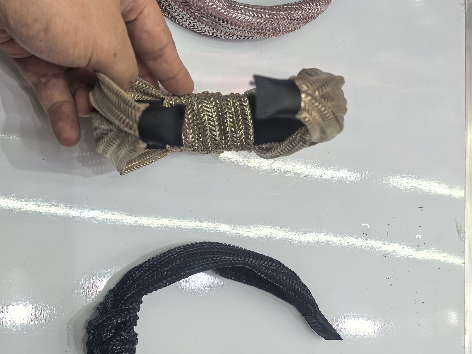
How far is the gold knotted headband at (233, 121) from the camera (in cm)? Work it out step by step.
Edge pixels: (91, 125), (343, 118)
True span ≈ 13.2 cm
Span in the image = sqrt((343 - 91)^2 + (125 - 118)^2) = 252 px
Focal length ≈ 680 px
Distance from the camera = focal length * true span / span in the image = 680 * 13.2 / 252 = 35.6 cm
